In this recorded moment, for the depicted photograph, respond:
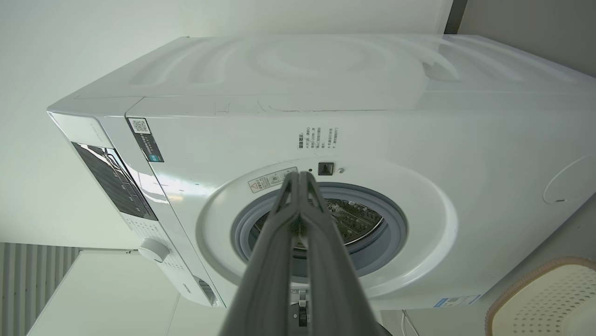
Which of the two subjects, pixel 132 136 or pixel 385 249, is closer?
pixel 132 136

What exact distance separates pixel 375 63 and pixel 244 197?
333 millimetres

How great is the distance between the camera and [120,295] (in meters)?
1.153

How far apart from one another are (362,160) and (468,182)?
6.35 inches

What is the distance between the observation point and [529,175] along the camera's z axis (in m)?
0.324

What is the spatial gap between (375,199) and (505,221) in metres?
0.246

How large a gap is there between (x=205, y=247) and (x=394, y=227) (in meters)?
0.372

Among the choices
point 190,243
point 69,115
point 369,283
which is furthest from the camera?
point 369,283

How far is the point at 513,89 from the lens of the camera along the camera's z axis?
1.019 feet

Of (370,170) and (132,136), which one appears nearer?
(132,136)

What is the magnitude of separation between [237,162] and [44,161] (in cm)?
127.1

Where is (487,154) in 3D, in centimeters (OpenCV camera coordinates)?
(25.5, -1.4, 29.9)

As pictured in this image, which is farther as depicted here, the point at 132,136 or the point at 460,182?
the point at 460,182

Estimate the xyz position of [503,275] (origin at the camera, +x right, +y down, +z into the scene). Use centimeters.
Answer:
(50.2, 26.6, 53.3)

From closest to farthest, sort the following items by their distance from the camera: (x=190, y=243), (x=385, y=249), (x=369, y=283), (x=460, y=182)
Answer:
(x=460, y=182), (x=190, y=243), (x=385, y=249), (x=369, y=283)

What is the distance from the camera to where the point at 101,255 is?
1335 mm

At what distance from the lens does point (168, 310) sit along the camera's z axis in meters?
1.086

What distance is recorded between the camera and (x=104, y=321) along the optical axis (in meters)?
1.060

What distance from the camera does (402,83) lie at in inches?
12.91

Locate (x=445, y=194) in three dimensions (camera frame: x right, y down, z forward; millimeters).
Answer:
(227, 44, 345)

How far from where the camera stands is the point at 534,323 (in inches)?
16.43

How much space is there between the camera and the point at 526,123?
27.1cm

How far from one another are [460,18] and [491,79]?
551mm
